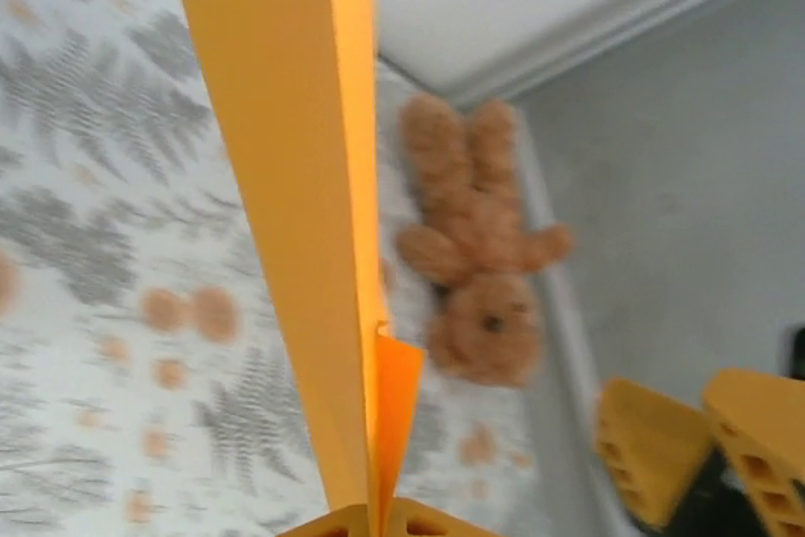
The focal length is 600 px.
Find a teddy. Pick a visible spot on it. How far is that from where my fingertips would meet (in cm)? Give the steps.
Where the fingertips would meet: pixel (377, 530), depth ~ 9.3 cm
Teddy: pixel (471, 246), depth ~ 63.2 cm
Ahead = object depth - fingertip depth = 63.2 - 9.3 = 53.9 cm
Right of the fingertips ~ 11.0 cm
Down from the fingertips ~ -9.8 cm
Straight-line distance = sqrt(ahead**2 + right**2 + down**2) = sqrt(53.9**2 + 11.0**2 + (-9.8)**2) = 55.9 cm
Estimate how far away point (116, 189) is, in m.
0.365
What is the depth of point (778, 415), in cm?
18.5
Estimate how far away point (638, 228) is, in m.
0.794
